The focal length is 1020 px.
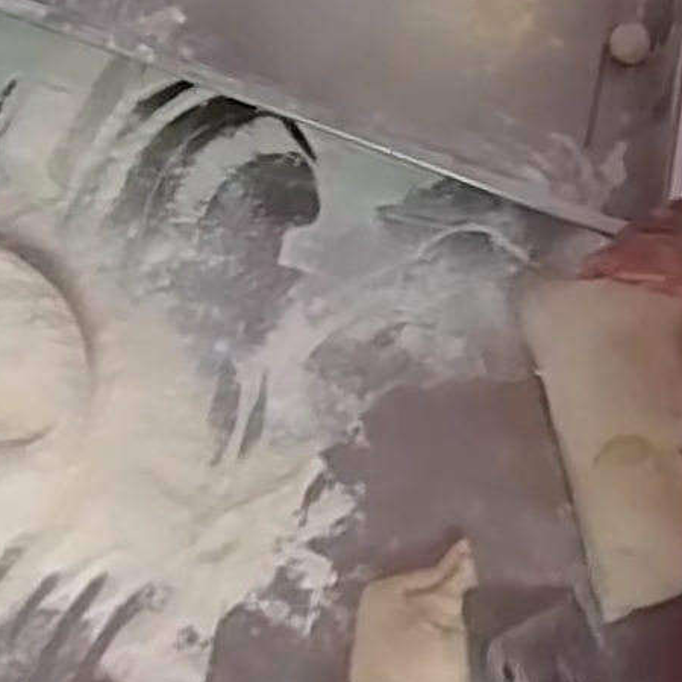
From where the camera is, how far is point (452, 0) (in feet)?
2.229

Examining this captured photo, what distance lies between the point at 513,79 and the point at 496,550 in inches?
11.90

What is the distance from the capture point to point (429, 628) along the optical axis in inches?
19.56

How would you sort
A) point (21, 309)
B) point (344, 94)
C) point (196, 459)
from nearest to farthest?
point (21, 309)
point (196, 459)
point (344, 94)

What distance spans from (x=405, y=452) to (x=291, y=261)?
13.2 cm

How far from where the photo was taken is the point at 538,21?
0.690 m

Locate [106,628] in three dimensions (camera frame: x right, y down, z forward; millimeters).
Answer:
(-118, 140, 548)

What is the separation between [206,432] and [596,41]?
0.378m

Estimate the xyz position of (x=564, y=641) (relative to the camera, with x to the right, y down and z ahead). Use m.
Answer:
(0.110, 0.143, 0.541)

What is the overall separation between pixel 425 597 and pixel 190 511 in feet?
0.430

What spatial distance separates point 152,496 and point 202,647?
0.255 ft

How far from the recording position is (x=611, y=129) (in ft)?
2.194

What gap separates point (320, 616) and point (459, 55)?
1.176 ft

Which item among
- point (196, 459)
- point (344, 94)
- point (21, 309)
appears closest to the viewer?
point (21, 309)

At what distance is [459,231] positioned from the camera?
0.634 metres

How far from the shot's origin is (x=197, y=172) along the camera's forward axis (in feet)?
2.100

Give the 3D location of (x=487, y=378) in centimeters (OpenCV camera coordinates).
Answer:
(8.4, 1.9, 60.2)

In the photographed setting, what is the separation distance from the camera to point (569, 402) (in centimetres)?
54.1

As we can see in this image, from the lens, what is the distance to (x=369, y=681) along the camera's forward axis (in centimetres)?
49.2

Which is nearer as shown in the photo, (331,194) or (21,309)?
(21,309)

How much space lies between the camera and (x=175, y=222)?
0.626 meters

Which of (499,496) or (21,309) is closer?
(21,309)

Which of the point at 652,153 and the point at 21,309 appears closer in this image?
the point at 21,309
